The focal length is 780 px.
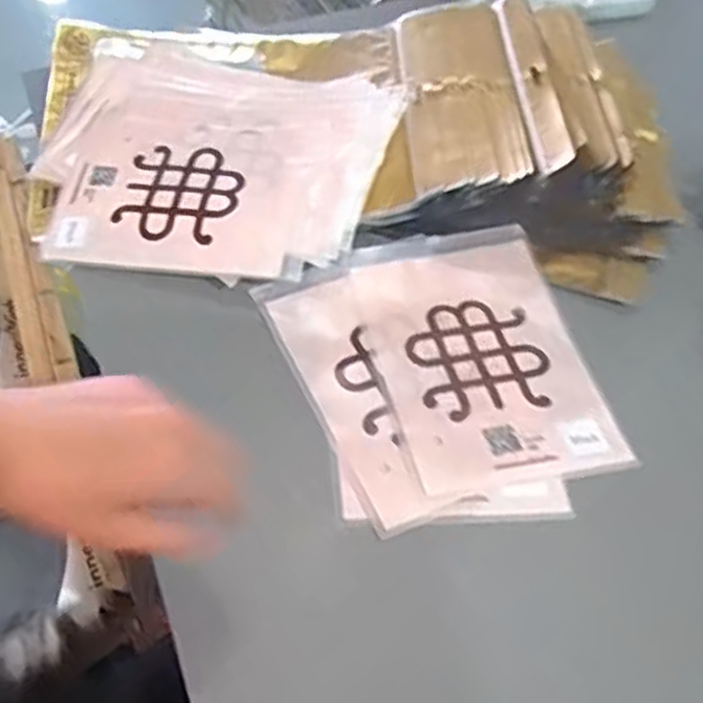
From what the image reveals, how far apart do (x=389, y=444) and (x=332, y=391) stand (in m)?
0.056

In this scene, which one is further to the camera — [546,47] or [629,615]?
[546,47]

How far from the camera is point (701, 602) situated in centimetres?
51.4

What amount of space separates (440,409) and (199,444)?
0.788ft

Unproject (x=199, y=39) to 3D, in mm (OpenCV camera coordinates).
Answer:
(-152, -313, 747)

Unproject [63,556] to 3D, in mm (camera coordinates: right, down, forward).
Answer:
(-295, 209, 785)

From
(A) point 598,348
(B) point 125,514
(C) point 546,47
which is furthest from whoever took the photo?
(C) point 546,47

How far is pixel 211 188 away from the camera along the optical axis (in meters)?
0.627

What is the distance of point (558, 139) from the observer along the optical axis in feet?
1.960

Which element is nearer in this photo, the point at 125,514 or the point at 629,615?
the point at 125,514

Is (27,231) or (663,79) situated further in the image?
(663,79)

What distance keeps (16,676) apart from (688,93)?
3.291ft

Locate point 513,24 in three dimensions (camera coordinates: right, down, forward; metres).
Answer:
(0.146, -0.298, 0.702)

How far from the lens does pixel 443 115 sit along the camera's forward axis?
66.3 cm

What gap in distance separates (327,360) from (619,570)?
0.237 metres

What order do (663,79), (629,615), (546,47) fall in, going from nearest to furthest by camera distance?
(629,615) → (546,47) → (663,79)

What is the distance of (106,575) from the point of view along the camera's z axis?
826 mm

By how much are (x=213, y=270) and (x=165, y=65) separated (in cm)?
26.0

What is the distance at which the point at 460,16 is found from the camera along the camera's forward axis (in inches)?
28.49

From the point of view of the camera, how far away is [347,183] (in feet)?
2.062

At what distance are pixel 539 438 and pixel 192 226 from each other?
1.015 feet

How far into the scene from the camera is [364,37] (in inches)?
29.19

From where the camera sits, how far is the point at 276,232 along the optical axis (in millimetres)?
610
